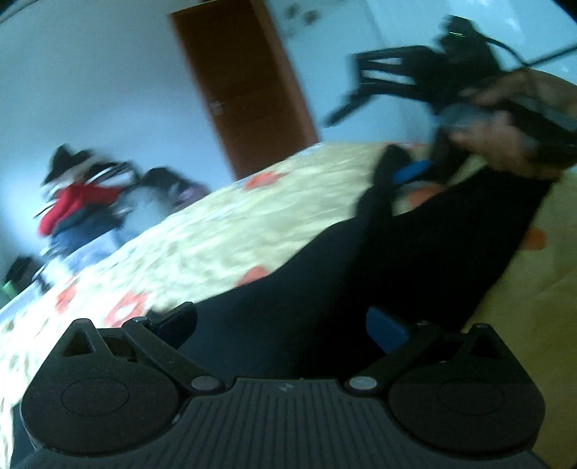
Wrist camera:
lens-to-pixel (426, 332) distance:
0.09 meters.
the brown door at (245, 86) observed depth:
2.14 meters.
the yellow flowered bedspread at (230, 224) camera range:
0.45 meters.
